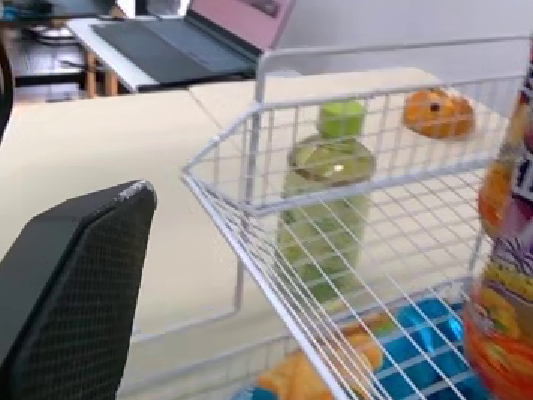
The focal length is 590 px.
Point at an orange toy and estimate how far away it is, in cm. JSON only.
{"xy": [436, 113], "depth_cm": 68.8}
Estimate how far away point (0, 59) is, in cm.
29.7
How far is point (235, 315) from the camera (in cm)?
41.9
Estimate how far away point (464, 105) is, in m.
0.698
